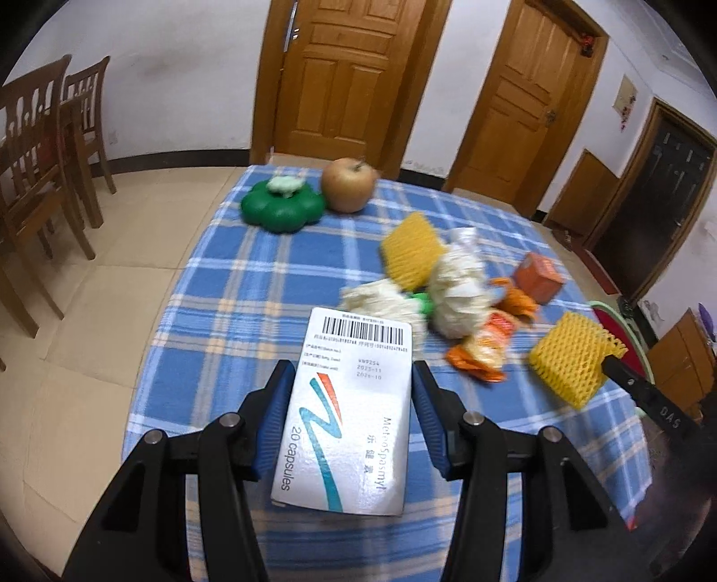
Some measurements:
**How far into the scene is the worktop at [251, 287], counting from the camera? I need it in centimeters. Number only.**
22.0

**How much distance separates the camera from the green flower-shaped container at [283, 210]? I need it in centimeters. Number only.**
26.7

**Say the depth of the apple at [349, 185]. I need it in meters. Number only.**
0.293

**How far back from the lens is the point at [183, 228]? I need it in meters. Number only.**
1.089

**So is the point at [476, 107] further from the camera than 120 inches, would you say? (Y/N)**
N

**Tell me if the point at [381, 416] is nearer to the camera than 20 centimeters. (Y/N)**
Y

